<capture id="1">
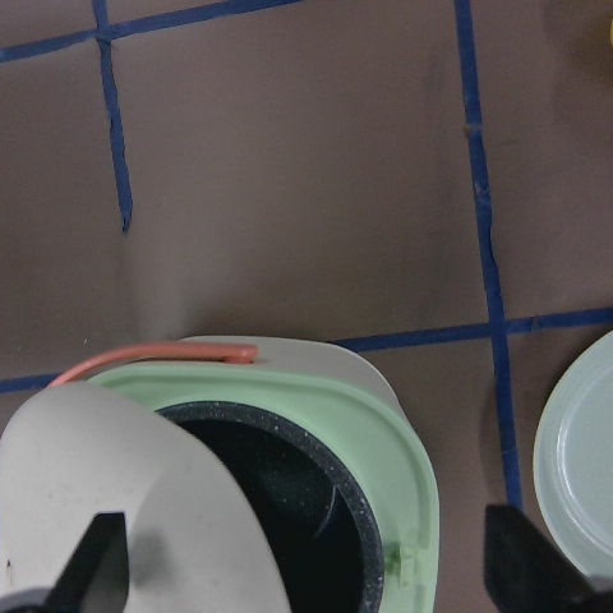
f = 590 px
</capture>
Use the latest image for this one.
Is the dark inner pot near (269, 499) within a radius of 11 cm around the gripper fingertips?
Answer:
nope
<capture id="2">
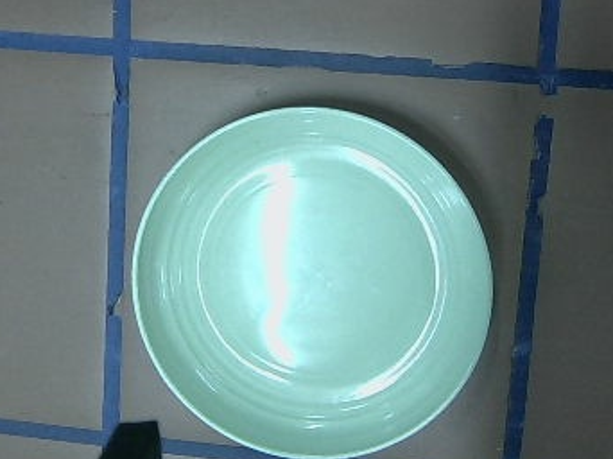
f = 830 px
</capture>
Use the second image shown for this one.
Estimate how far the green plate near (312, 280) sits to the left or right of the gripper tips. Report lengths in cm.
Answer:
With respect to the gripper tips, the lateral displacement of the green plate near (312, 280) is 3.1 cm to the left.
